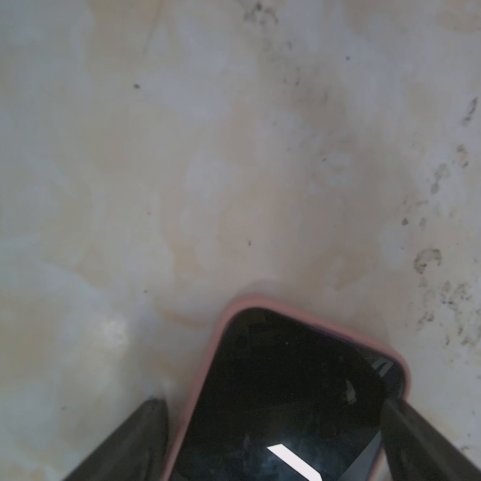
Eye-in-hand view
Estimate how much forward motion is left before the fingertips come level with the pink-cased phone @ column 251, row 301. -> About 1.1 cm
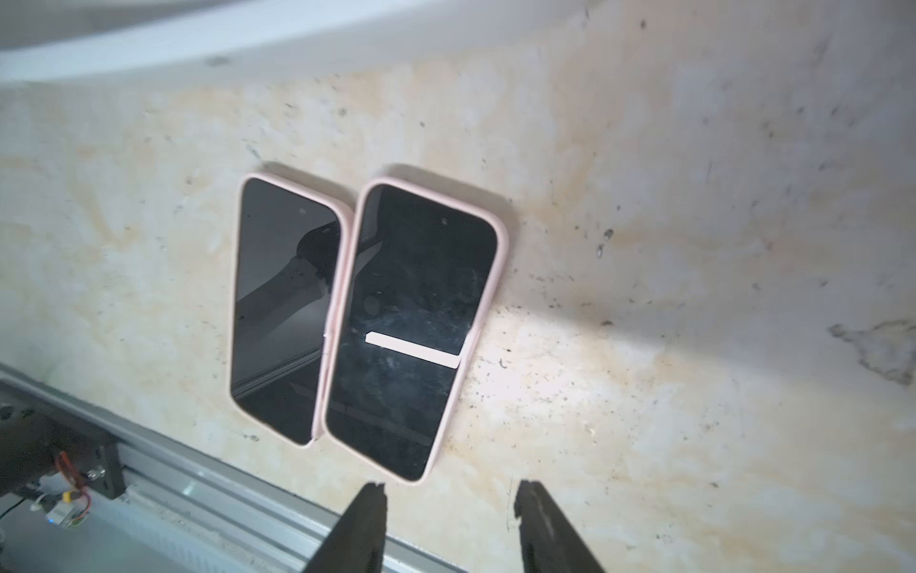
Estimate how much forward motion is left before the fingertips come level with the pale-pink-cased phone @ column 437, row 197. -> About 8.3 cm
